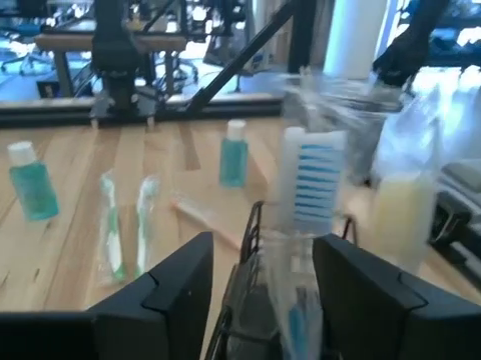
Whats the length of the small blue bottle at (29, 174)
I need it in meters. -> About 0.094 meters, I think.
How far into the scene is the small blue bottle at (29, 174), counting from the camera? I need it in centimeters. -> I'd estimate 35.4 centimeters.
